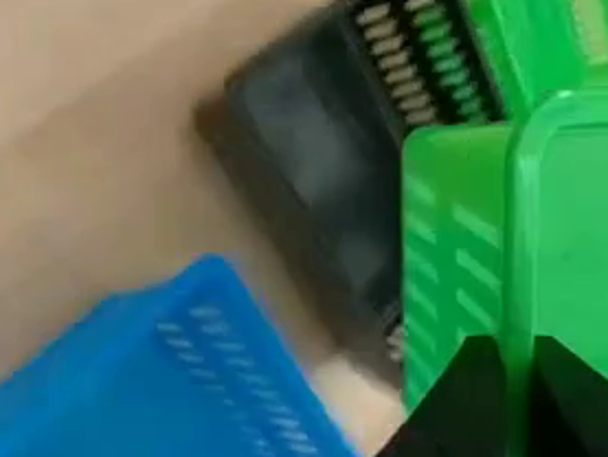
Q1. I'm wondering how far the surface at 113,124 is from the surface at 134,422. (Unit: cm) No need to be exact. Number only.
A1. 10

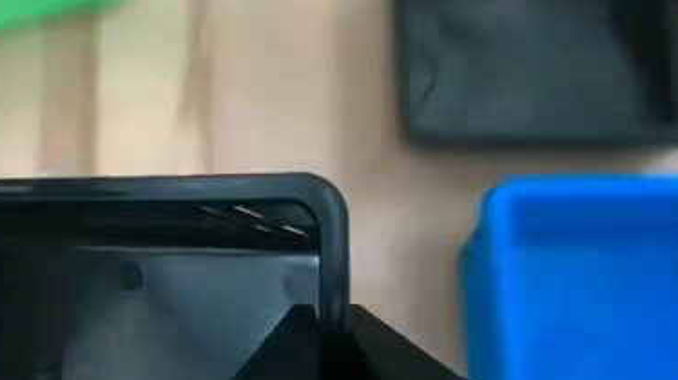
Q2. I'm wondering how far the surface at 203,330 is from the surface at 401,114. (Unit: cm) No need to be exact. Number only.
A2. 14

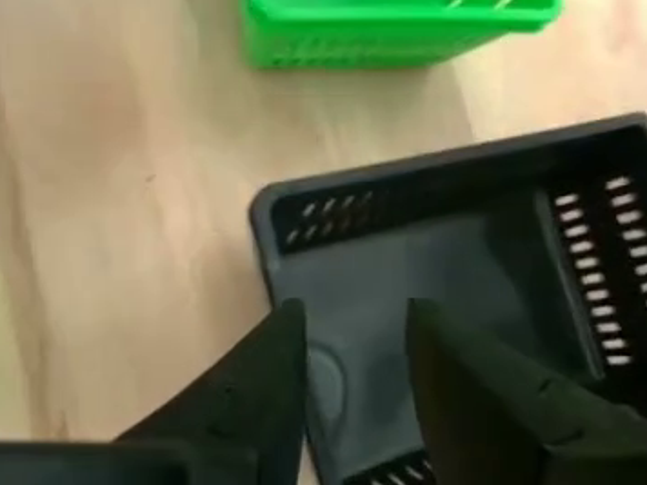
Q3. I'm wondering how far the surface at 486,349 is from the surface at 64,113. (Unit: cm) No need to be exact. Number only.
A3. 18

